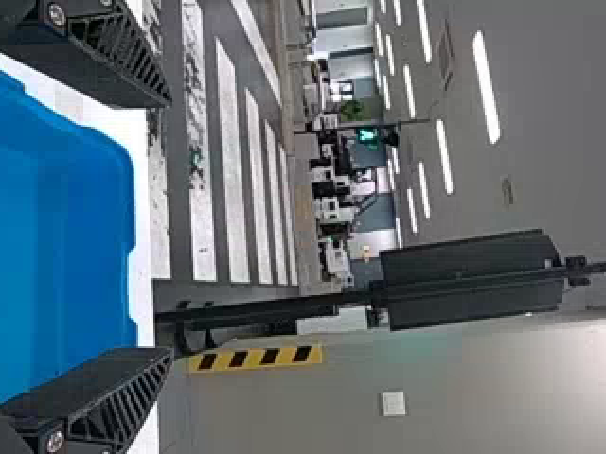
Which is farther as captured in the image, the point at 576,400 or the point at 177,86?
the point at 177,86

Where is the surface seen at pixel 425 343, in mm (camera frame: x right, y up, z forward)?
(687, -656, 2278)

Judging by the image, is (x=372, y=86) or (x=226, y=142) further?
(x=372, y=86)

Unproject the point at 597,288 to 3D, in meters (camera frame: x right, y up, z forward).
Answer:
(2.056, -0.431, 2.748)

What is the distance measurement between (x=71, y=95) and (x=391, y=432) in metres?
2.269

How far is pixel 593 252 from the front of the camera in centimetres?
276.1

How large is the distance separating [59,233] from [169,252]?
2.012 meters

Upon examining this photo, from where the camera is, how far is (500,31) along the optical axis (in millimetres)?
3877

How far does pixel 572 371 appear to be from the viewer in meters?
2.132

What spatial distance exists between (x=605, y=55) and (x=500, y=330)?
1.812 meters

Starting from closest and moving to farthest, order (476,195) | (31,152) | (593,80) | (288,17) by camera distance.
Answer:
1. (31,152)
2. (593,80)
3. (476,195)
4. (288,17)

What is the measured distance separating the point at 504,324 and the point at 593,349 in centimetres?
45.6

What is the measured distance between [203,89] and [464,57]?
3.483m

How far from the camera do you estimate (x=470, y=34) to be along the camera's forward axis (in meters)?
4.721

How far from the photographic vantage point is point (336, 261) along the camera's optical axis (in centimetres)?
790.3

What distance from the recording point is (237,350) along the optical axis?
245.5cm

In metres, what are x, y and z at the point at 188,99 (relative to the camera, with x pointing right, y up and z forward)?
(-0.810, 0.909, 2.954)

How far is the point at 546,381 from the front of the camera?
2.146 meters

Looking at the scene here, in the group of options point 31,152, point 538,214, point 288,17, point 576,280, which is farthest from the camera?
point 288,17

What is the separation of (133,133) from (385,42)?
725.5 cm

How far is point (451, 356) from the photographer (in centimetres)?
224.4

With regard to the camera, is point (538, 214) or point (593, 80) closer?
point (593, 80)

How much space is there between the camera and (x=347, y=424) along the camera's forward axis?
226.7 centimetres
